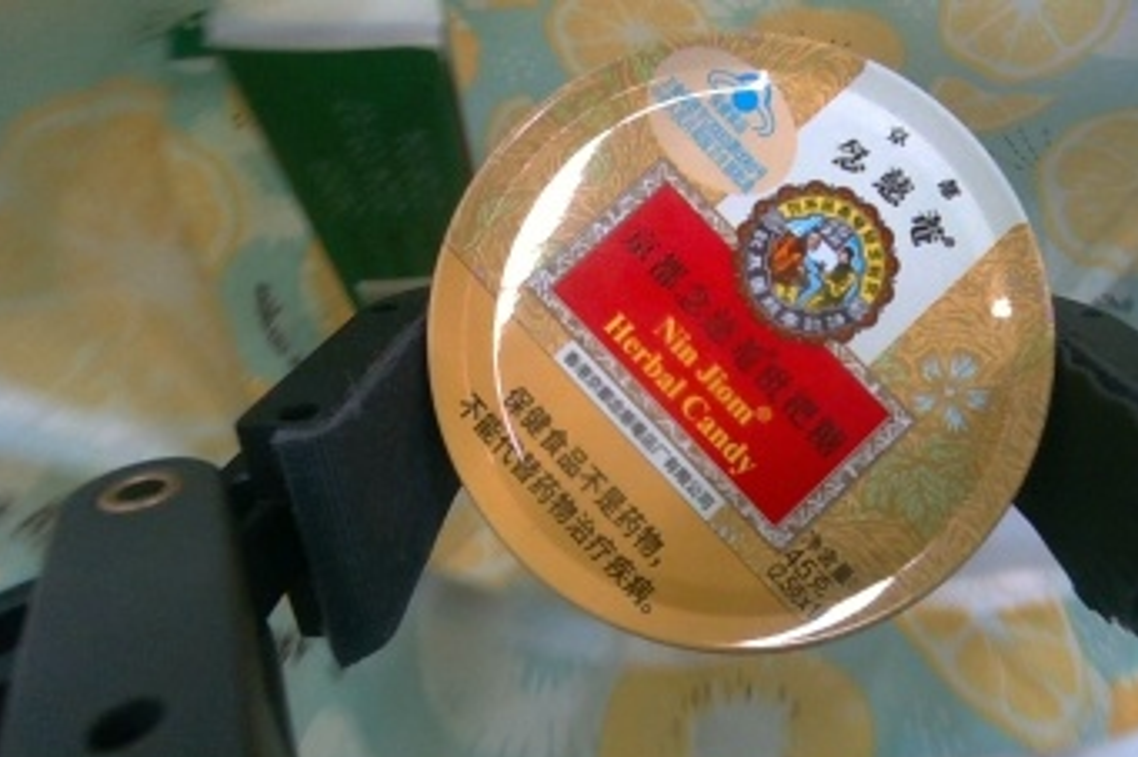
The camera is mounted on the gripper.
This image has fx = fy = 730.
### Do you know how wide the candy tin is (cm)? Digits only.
6

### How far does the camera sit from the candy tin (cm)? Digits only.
7

